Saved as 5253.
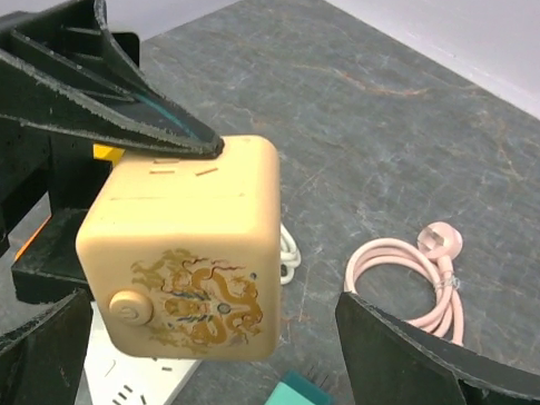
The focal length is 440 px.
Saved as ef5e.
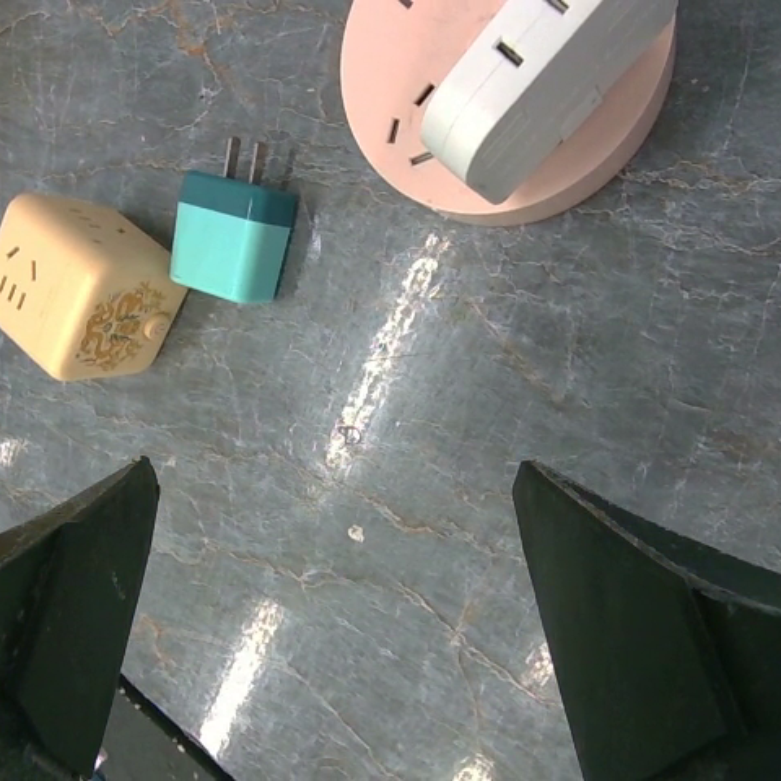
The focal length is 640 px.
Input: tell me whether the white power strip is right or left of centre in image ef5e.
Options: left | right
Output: right
